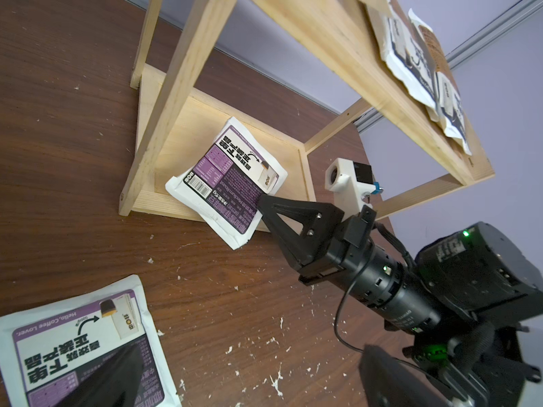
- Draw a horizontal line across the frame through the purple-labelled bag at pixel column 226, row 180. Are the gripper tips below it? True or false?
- True.
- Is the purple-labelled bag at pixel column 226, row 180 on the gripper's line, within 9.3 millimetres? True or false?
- false
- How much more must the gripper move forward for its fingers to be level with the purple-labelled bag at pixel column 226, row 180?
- Looks like 15.8 centimetres.
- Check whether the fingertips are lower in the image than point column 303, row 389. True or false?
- False.
